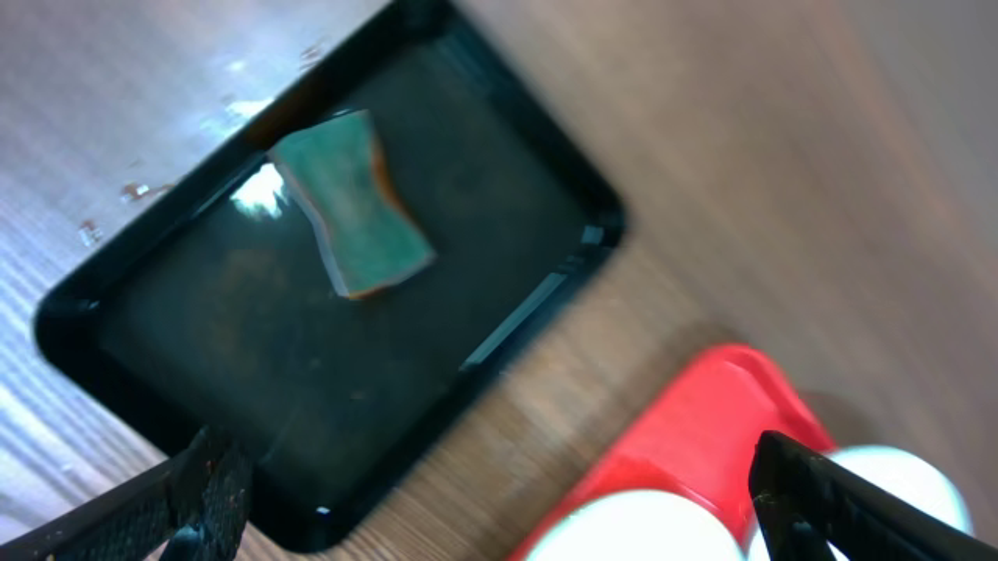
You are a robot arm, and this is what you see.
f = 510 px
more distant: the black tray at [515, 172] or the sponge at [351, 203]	the black tray
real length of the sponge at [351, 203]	9.2 centimeters
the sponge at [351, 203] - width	4.7 centimeters
